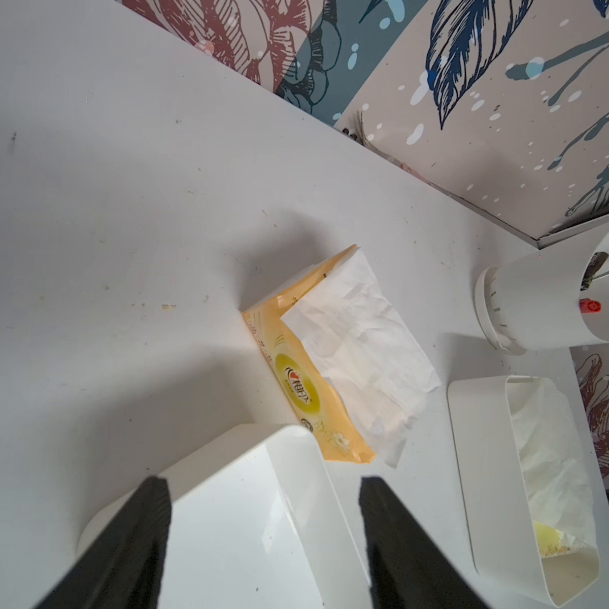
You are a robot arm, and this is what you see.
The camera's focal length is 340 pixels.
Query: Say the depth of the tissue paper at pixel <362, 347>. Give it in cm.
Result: 24.0 cm
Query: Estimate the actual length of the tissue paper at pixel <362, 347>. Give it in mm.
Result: 116 mm
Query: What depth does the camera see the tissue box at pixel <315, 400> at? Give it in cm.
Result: 23.6 cm
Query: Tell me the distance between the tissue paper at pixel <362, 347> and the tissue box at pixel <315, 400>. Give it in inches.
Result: 1.9 in
